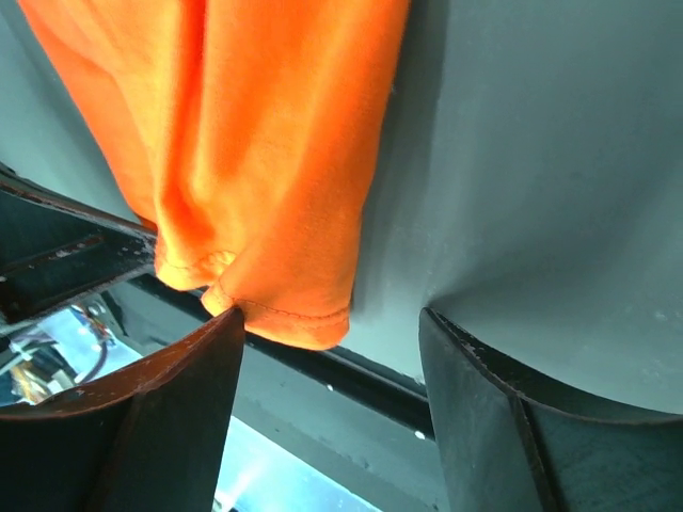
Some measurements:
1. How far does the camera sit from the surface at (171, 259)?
16.6 cm
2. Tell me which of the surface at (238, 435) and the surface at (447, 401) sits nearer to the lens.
The surface at (447, 401)
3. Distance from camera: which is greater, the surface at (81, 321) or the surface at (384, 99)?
The surface at (81, 321)
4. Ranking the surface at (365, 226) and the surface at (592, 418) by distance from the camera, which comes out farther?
The surface at (365, 226)
